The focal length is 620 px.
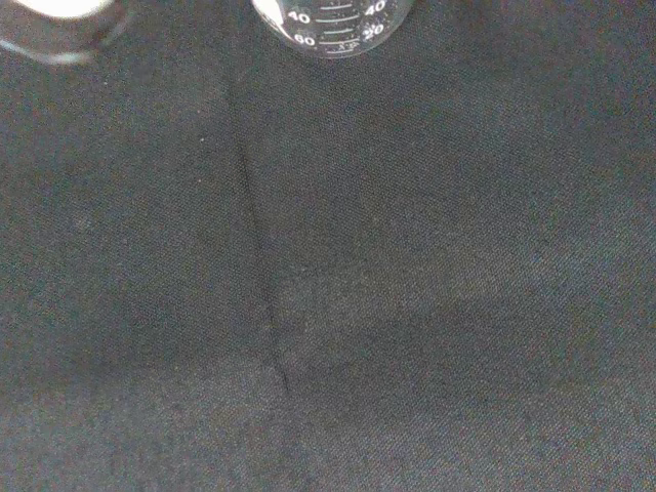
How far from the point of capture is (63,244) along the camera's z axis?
0.190 metres

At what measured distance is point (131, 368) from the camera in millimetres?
184

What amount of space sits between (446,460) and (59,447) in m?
0.110

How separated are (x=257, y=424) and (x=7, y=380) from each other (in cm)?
7.5

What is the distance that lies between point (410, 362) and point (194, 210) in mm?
79

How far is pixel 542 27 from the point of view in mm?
191

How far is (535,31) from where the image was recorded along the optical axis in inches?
7.53

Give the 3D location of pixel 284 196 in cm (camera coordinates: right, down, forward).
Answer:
(-1.4, -1.5, 18.9)

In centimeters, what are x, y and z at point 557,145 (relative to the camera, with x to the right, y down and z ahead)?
(6.7, -3.0, 18.7)

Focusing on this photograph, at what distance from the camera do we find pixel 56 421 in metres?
0.183

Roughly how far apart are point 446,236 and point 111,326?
102mm

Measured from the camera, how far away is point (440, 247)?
7.26 inches

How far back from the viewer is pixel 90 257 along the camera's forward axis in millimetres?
189

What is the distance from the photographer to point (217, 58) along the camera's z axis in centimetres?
19.5

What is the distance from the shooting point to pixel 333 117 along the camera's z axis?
19.1 centimetres

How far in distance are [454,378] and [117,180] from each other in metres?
0.116

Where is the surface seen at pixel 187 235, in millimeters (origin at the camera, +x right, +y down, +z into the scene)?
(-43, -4, 189)

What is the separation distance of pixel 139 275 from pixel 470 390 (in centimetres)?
10.2
